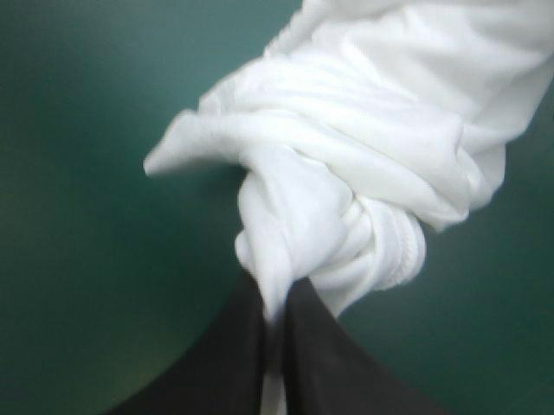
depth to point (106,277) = 12 inches
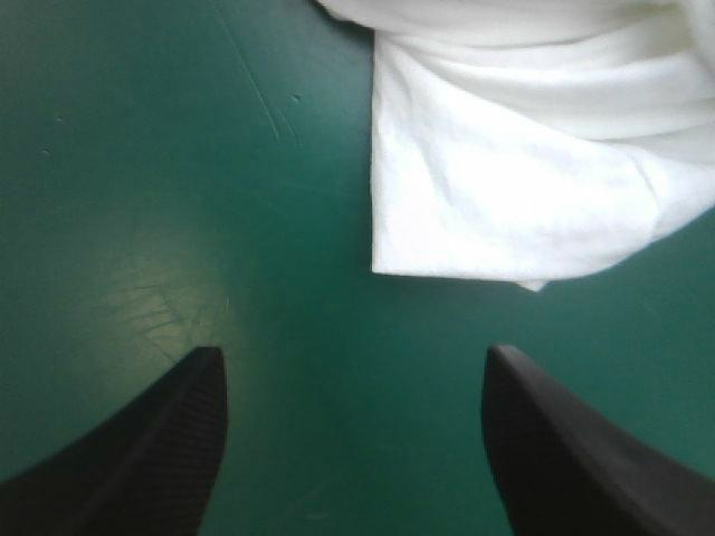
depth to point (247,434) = 9 inches
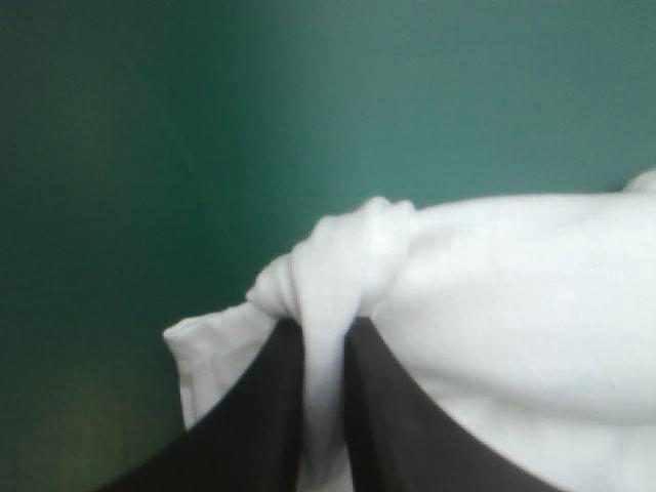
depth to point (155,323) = 7 inches
